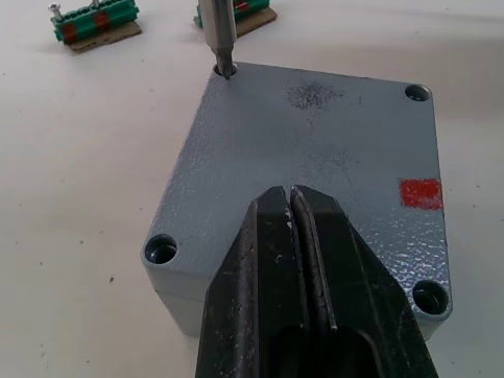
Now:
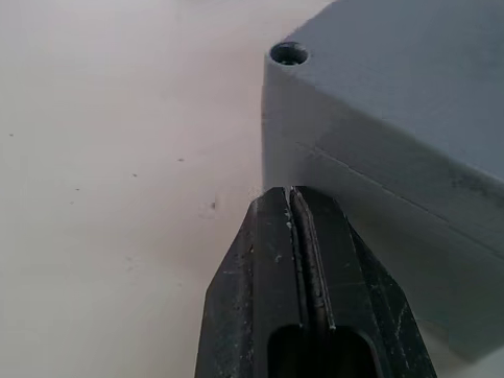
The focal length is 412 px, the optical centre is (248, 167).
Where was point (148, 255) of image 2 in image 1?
[57, 339]
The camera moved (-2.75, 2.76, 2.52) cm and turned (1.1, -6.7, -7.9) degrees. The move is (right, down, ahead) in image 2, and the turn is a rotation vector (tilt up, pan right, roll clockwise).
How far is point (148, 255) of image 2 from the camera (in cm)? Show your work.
Match in image 1: (57, 339)
Lens distortion: small
Without the rotation = (57, 339) rotated by (-1.1, 6.7, 7.9) degrees = (90, 316)
Shift in y = 316 - 255 = 61 px
Pixels from centre = 316 - 167 = 149 px
Depth = (focal length * move down - pixels from centre * move ahead) / shift = (412 * 2.76 - 149 * 2.52) / 61 = (1137.12 - 375.48) / 61 = 761.64 / 61 = 12.5 cm
